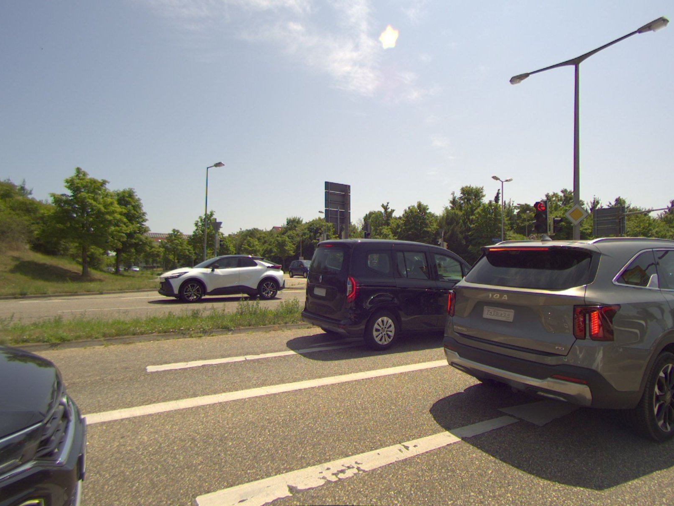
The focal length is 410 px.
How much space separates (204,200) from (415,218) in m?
40.0

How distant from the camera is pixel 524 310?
364 centimetres

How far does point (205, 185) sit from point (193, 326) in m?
19.9

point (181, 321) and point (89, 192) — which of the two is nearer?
point (181, 321)

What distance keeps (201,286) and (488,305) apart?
11408mm

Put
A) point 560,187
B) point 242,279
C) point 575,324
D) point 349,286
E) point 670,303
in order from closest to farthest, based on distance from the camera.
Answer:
point 575,324 < point 670,303 < point 349,286 < point 242,279 < point 560,187

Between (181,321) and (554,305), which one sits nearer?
(554,305)

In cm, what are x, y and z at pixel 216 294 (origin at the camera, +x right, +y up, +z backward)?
(-445, -149, -1535)

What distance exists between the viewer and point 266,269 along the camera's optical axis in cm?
1490

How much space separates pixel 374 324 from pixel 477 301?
10.2ft

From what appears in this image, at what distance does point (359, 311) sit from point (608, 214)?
3966cm

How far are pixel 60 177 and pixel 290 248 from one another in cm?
4981

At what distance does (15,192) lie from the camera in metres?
35.1

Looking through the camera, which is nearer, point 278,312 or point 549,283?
point 549,283

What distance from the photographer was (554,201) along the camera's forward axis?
60.9m

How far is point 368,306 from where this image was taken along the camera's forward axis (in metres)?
7.03

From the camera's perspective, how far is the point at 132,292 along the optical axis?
16823mm

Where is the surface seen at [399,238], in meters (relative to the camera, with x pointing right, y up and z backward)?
(9.15, 2.06, -60.72)

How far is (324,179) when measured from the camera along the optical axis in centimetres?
2884

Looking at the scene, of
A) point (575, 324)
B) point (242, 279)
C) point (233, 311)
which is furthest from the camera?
point (242, 279)

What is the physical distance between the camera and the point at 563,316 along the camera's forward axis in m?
3.35

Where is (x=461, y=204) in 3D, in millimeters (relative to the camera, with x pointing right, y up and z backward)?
(18682, 7001, -62217)

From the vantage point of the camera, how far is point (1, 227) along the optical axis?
95.0ft
